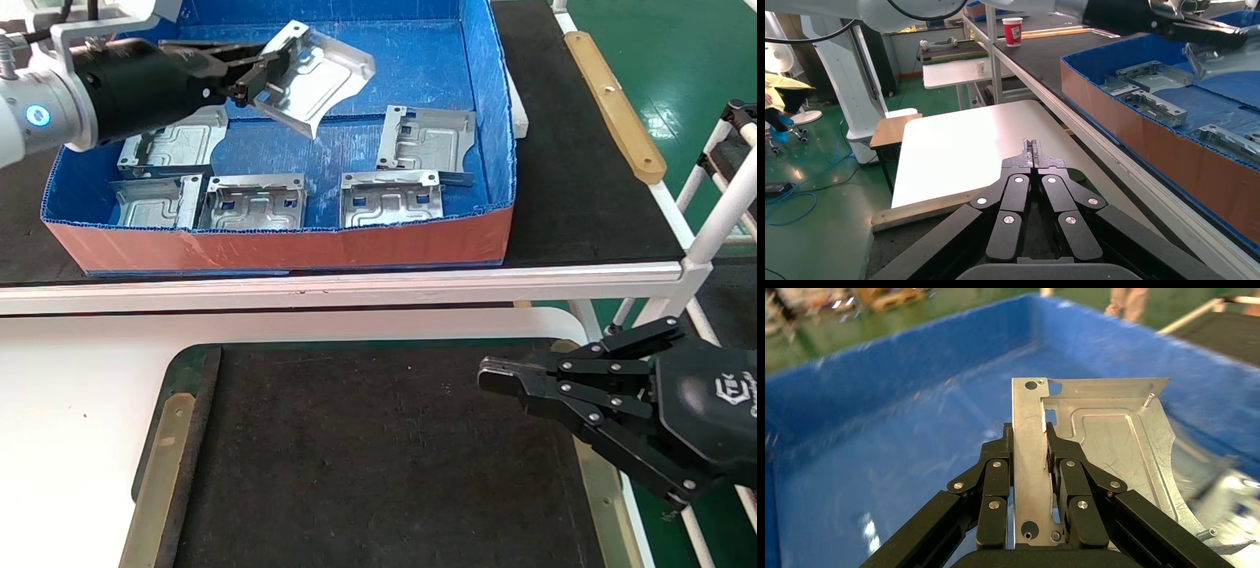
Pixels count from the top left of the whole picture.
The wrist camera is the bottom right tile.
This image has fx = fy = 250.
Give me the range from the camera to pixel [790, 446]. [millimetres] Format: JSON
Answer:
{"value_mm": 310}
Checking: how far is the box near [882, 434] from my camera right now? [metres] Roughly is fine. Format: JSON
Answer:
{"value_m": 0.32}
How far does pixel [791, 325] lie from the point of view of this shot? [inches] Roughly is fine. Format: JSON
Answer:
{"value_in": 80}
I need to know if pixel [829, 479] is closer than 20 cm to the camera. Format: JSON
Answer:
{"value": false}
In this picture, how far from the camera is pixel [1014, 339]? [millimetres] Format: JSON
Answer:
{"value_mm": 444}
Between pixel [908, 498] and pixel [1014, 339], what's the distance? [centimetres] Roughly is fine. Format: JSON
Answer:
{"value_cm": 31}
